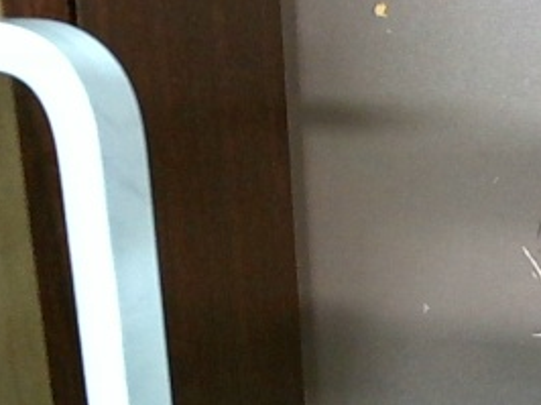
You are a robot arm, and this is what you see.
The white bar handle at column 100, row 251 has a depth from the camera of 13 cm.
Ranking the spot at column 3, row 135 and the spot at column 125, row 249 by depth, the farther comes out as the spot at column 3, row 135.
For the spot at column 27, row 53 versus the spot at column 440, row 235, closer to the camera is the spot at column 27, row 53.
The range from the camera to the spot at column 411, row 332 is 28 cm.
In camera coordinates, the spot at column 442, row 381 has a depth of 28 cm.
The actual distance between the spot at column 3, row 135 and the white bar handle at column 100, row 251 is close to 4 cm.
distance from the spot at column 49, row 29 to the spot at column 411, row 332 is roughly 19 cm
The spot at column 442, row 381 and the spot at column 125, row 249 are 18 cm apart.
